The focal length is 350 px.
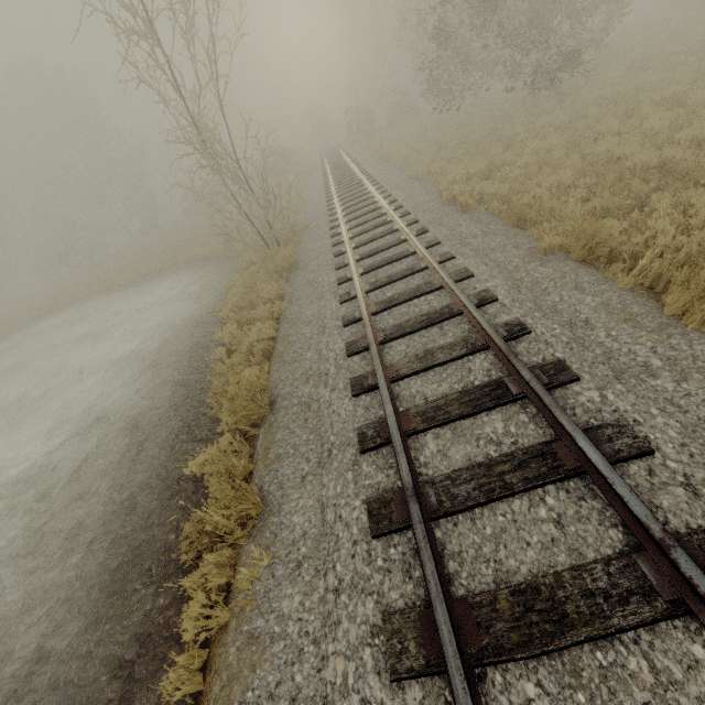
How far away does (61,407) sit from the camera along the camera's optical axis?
1116 cm

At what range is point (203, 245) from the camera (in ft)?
74.7

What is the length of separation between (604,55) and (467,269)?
79.3 ft

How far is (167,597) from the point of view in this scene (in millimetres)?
4426

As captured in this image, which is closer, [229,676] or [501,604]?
[501,604]

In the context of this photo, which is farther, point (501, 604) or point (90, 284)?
point (90, 284)

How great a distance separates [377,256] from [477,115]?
1884 centimetres

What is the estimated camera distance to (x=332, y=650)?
9.15ft

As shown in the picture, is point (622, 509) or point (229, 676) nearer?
point (622, 509)

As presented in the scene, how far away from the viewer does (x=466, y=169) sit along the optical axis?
13.7 m

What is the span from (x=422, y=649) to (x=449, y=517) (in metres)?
0.99

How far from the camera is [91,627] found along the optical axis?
4.53 m

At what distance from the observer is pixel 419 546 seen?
2820mm

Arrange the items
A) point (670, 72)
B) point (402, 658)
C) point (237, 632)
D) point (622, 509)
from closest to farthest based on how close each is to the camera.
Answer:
1. point (402, 658)
2. point (622, 509)
3. point (237, 632)
4. point (670, 72)

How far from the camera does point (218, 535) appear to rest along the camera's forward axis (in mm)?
4695

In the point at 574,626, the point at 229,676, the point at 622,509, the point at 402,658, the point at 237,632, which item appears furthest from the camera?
the point at 237,632

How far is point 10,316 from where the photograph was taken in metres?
30.9

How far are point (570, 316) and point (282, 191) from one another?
26.9 metres

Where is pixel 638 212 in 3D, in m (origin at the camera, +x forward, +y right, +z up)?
(7.15, 5.80, 2.85)

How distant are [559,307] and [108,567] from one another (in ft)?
24.8

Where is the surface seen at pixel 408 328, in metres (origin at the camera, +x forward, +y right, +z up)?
(5.62, 0.89, 0.38)
